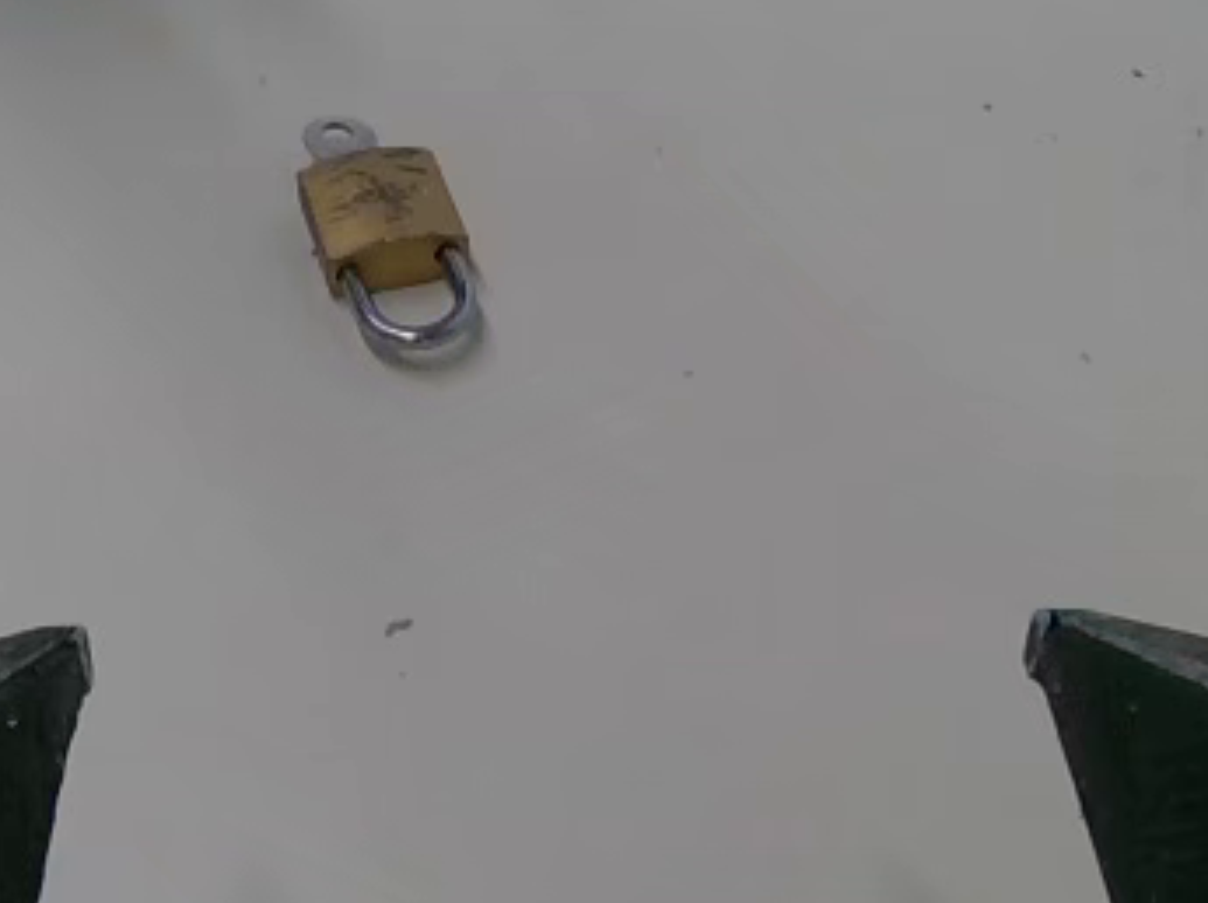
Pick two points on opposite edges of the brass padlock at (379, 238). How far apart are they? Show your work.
True size ≈ 2.3 cm
Endpoints: (321, 256), (461, 214)
Size in pixels = sqrt((461 - 321)^2 + (256 - 214)^2) = 146 px
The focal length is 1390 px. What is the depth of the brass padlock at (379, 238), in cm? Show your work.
Depth = focal length * true size / size in pixels = 1390 * 2.3 / 146 = 21.9 cm
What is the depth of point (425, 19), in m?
0.270
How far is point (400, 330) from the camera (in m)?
0.215
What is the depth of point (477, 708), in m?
0.185
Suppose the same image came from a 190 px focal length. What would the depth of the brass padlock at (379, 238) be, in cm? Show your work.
Depth = focal length * true size / size in pixels = 190 * 2.3 / 146 = 3.0 cm
